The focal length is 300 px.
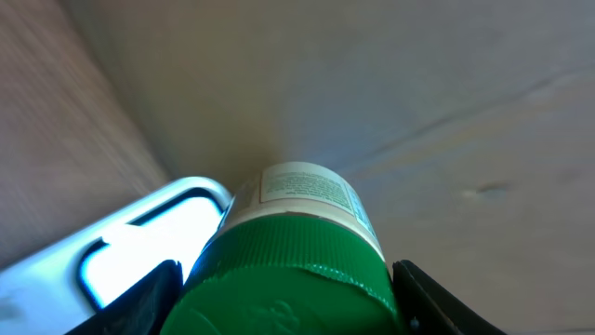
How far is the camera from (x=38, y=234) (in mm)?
186

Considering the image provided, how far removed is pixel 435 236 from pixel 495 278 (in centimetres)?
4.2

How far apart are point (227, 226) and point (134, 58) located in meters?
0.212

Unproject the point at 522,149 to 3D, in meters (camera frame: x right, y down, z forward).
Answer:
(0.115, -0.009, 0.151)

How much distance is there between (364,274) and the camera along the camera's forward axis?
0.244ft

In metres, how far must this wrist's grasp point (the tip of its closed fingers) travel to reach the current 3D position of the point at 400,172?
0.113

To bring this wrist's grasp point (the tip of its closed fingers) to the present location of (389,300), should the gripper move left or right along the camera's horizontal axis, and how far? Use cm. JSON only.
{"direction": "right", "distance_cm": 2.3}

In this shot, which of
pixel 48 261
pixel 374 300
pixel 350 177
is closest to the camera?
pixel 374 300

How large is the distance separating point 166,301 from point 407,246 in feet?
0.533

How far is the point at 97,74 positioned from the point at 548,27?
0.305 meters

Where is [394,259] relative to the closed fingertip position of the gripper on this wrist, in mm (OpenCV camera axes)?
(68, 29, 111)

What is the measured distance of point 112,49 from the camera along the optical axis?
0.810 ft

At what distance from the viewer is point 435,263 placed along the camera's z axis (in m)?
0.194

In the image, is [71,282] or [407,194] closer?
[71,282]

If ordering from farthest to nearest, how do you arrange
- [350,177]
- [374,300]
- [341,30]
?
[350,177] → [341,30] → [374,300]

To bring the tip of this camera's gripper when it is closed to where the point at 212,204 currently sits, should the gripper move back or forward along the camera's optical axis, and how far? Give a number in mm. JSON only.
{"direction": "forward", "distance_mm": 93}

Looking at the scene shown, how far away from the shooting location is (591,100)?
0.132 metres

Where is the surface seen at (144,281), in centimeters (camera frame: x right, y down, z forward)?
(-3.7, 2.9, 7.5)

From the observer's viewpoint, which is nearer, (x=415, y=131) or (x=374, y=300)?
(x=374, y=300)

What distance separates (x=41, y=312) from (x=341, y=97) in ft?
0.601

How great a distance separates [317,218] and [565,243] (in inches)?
6.10

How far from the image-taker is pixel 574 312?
0.168m

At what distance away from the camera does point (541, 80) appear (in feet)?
0.450

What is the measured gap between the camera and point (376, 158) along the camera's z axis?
0.185 metres

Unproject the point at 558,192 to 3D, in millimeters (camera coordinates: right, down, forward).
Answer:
(133, 13, 151)

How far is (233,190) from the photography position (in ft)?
0.811

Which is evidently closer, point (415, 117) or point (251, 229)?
point (251, 229)
